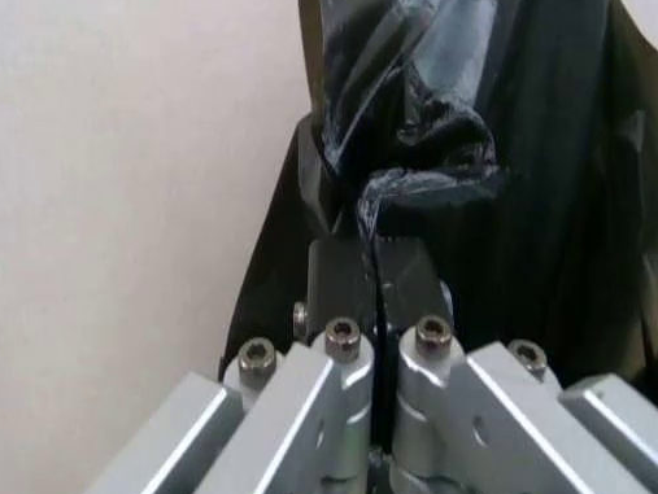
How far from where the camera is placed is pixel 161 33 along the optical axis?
25.0cm

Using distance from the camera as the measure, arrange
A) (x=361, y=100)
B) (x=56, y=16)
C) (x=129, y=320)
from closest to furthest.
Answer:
(x=361, y=100)
(x=56, y=16)
(x=129, y=320)

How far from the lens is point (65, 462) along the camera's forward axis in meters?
0.362

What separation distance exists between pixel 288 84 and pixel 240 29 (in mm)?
40

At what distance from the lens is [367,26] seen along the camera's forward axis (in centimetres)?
13.6

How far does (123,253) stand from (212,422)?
258 millimetres

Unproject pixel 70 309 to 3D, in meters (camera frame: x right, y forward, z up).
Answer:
(-0.192, 0.309, -0.035)

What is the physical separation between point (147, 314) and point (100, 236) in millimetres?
57

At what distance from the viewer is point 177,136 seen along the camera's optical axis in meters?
0.275

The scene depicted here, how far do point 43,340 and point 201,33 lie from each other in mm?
214

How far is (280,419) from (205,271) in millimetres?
258

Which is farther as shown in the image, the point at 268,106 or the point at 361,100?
the point at 268,106

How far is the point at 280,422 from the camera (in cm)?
7.1

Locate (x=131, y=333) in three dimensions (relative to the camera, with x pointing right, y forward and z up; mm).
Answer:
(-153, 325, -51)

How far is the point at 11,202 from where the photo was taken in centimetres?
27.3

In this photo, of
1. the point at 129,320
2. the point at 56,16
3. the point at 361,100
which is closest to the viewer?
the point at 361,100

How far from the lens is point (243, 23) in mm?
255

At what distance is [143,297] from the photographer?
315mm

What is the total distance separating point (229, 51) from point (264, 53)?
0.022 metres

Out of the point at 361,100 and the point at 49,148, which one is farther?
the point at 49,148

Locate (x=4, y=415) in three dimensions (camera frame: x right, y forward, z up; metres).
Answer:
(-0.260, 0.334, -0.101)

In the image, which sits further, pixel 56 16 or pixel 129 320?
pixel 129 320

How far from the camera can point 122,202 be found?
285 millimetres
